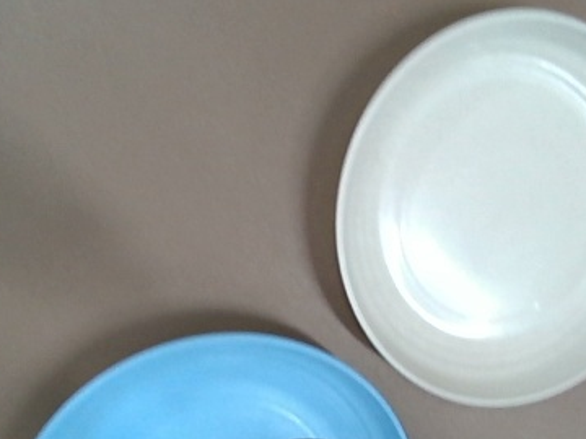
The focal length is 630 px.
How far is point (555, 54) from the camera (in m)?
0.32
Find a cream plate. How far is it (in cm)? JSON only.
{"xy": [508, 205], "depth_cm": 33.8}
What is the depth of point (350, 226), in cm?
30.2
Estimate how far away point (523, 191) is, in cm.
33.9
